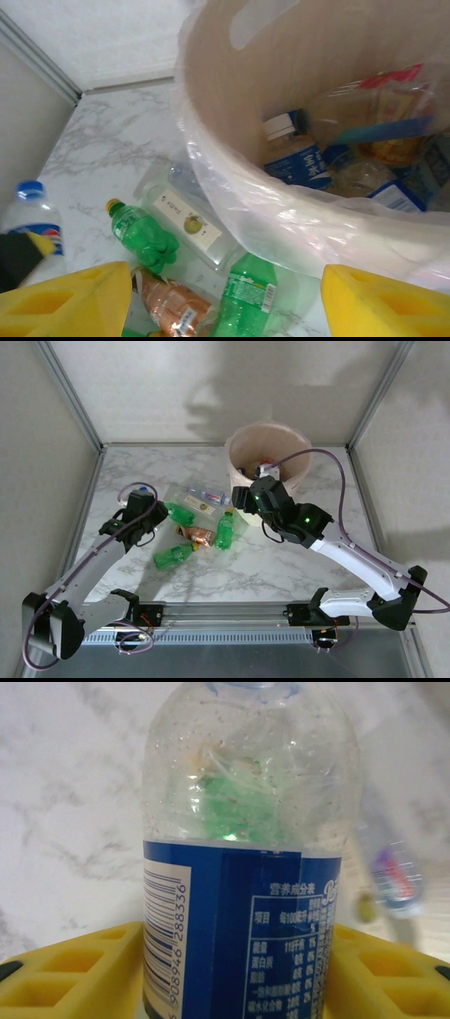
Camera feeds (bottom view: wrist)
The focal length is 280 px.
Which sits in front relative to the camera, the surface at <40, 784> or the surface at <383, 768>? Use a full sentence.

The nearer to the camera, of the surface at <40, 784> and the surface at <383, 768>, is the surface at <40, 784>.

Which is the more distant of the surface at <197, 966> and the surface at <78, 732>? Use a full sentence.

For the surface at <197, 966> versus the surface at <78, 732>, the deeper object is the surface at <78, 732>.

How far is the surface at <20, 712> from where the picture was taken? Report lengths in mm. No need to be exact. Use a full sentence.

The range from the camera to the surface at <20, 712> is 190 mm.

